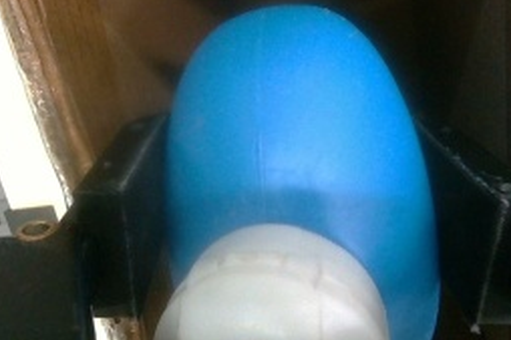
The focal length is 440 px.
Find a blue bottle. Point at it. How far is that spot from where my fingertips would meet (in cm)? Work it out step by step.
Where the fingertips would meet: pixel (280, 162), depth: about 11.4 cm
Blue bottle: pixel (294, 151), depth: about 7.8 cm
Forward = object depth - fingertip depth = 7.8 - 11.4 = -3.6 cm
Right of the fingertips: about -0.1 cm
Down from the fingertips: about -0.4 cm
Distance = sqrt(forward^2 + right^2 + down^2) = sqrt((-3.6)^2 + (-0.1)^2 + (-0.4)^2) = 3.6 cm
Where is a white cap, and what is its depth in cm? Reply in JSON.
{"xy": [276, 308], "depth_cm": 5.6}
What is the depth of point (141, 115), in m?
0.122
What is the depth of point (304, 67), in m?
0.085
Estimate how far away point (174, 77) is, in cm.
14.6
